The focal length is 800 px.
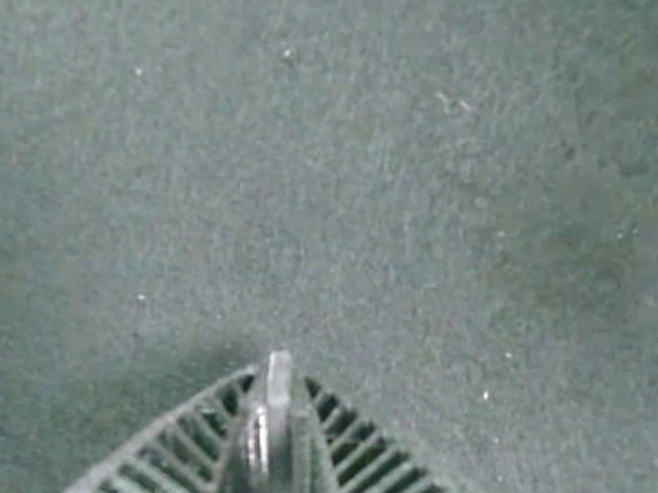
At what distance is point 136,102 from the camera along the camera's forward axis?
158 mm

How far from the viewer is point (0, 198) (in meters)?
0.165

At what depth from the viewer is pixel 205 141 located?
15.5 cm

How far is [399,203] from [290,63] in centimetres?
3.4

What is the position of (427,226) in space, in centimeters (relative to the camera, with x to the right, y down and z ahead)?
(1.8, -0.4, 14.5)

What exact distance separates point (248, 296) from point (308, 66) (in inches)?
1.74

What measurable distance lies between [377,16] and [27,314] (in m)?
0.089

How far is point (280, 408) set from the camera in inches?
4.78

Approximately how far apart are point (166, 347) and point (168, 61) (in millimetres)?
55

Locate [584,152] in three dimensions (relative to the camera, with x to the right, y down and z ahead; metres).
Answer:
(0.045, -0.017, 0.143)

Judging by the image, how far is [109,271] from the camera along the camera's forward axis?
0.158 meters

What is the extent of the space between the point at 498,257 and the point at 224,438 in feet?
0.192

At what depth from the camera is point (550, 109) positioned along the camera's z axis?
0.474 feet

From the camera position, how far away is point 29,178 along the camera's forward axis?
0.163 meters

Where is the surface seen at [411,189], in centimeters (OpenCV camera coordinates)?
(1.5, -1.0, 14.7)

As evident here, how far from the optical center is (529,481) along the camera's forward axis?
13.2cm

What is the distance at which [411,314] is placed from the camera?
14.0 centimetres

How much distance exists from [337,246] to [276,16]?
4.4cm
